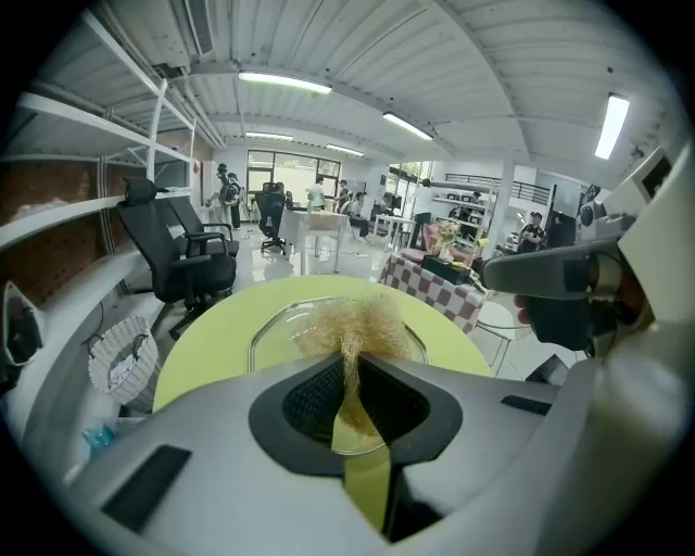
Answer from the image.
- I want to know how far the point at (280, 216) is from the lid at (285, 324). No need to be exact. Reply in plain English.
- That's roughly 2538 mm.
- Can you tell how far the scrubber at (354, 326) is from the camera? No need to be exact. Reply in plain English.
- Around 111 mm.
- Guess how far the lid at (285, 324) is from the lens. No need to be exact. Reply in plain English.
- It's roughly 302 mm from the lens.
